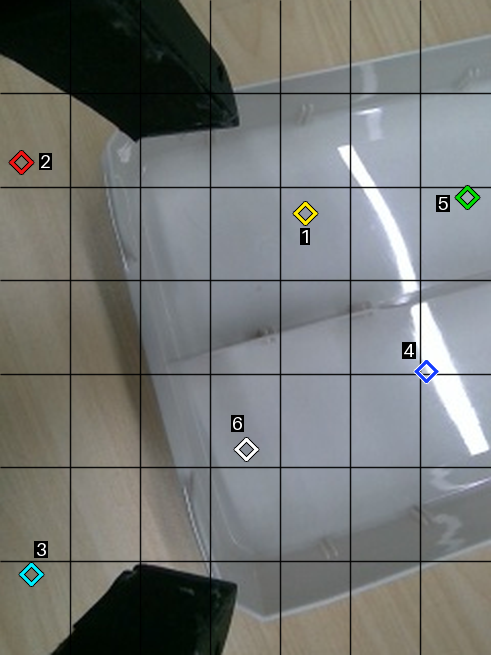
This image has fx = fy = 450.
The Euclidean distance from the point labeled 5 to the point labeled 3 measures 0.224 m.
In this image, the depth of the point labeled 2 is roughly 0.169 m.
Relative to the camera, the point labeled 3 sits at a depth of 0.162 m.
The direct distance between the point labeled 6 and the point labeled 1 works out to 0.095 m.
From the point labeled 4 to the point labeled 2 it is 0.179 m.
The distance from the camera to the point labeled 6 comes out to 0.171 m.
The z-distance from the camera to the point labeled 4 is 0.179 m.
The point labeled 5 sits 0.184 m from the camera.
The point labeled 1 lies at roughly 0.178 m from the camera.
